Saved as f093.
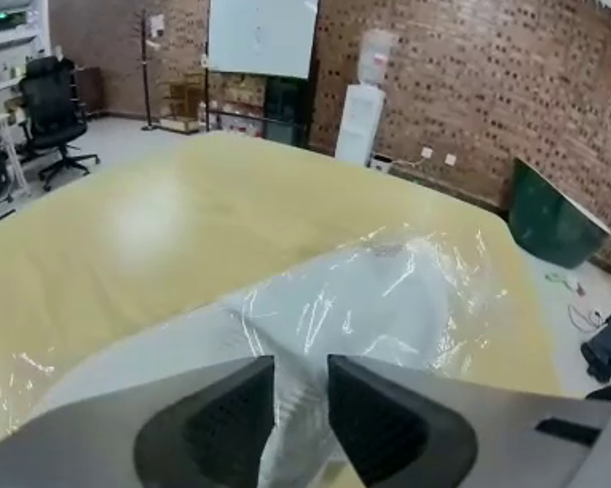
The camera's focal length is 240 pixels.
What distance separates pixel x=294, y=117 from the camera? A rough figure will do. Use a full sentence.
The estimated depth of pixel x=294, y=117 from the camera is 2.1m.

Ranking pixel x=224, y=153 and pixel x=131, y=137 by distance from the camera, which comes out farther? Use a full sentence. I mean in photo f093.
Ranking pixel x=224, y=153 and pixel x=131, y=137 by depth, the farther comes out as pixel x=131, y=137.

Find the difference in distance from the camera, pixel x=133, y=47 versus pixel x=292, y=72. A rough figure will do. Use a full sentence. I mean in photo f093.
Compared with pixel x=292, y=72, pixel x=133, y=47 is farther from the lens by 0.7m.

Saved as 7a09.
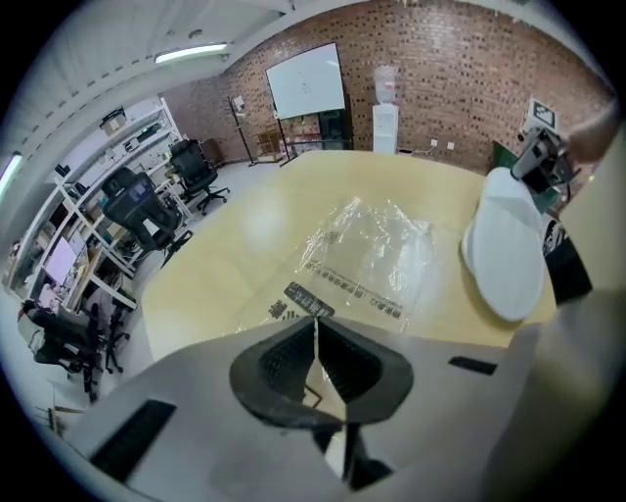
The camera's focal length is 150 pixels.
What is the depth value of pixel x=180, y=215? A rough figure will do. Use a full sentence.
Pixel x=180, y=215 appears at a camera distance of 1.3m.

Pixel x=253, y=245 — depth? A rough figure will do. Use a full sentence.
The picture puts pixel x=253, y=245 at a depth of 0.2m.

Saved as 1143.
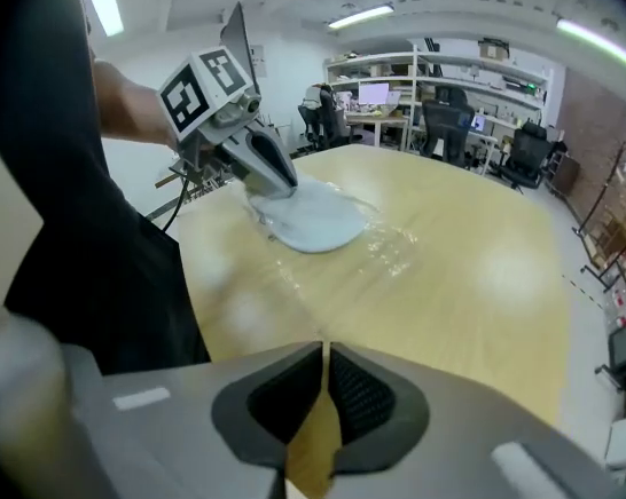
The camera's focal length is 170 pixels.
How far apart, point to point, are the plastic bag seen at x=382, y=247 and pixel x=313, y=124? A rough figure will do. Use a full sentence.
distance from the plastic bag seen at x=382, y=247 to pixel x=313, y=124 is roughly 3.2m

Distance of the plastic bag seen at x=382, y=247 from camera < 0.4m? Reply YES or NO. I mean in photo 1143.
YES

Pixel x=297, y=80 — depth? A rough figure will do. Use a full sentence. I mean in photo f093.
From where the picture was taken, pixel x=297, y=80 is about 1.9m away.

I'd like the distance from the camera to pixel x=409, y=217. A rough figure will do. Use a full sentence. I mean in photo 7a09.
The range from the camera to pixel x=409, y=217 is 0.2m.

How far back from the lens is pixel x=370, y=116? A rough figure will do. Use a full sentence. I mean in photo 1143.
Along the camera's viewing axis, pixel x=370, y=116 is 2.0m out.

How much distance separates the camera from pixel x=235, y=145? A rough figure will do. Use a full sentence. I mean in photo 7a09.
Pixel x=235, y=145 has a depth from the camera of 3.3m.

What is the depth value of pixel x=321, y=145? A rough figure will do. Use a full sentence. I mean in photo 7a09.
From the lens, pixel x=321, y=145 is about 2.1m away.

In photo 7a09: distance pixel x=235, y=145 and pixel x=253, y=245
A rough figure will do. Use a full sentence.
Taking depth into account, pixel x=235, y=145 and pixel x=253, y=245 are 4.6m apart.

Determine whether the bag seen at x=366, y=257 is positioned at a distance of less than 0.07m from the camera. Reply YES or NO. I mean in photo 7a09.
NO

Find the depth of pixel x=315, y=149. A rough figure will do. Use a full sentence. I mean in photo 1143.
Pixel x=315, y=149 lies at roughly 3.3m from the camera.

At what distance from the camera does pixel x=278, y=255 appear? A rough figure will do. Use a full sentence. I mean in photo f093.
From where the picture was taken, pixel x=278, y=255 is about 0.2m away.

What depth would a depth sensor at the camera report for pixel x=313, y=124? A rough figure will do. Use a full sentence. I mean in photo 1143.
The camera is separated from pixel x=313, y=124 by 2.6m.

